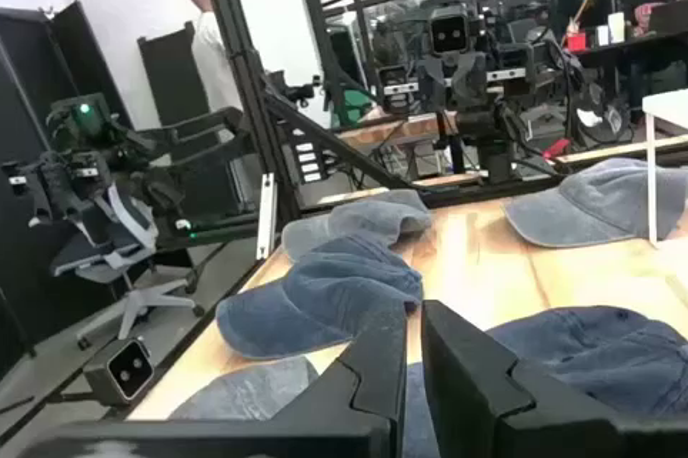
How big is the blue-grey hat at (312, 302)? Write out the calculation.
Actual size: about 20.6 cm
Edges: (227, 341), (403, 261)
Apparent size = sqrt((403 - 227)^2 + (341 - 261)^2) = 193 px
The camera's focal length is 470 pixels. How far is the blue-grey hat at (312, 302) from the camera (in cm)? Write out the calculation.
Depth = focal length * actual size / apparent size = 470 * 20.6 / 193 = 50.2 cm
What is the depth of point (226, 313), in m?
0.48
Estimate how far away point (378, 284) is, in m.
0.46
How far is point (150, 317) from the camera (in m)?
2.78
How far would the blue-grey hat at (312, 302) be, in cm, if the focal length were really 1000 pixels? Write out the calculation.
Depth = focal length * actual size / apparent size = 1000 * 20.6 / 193 = 106.7 cm
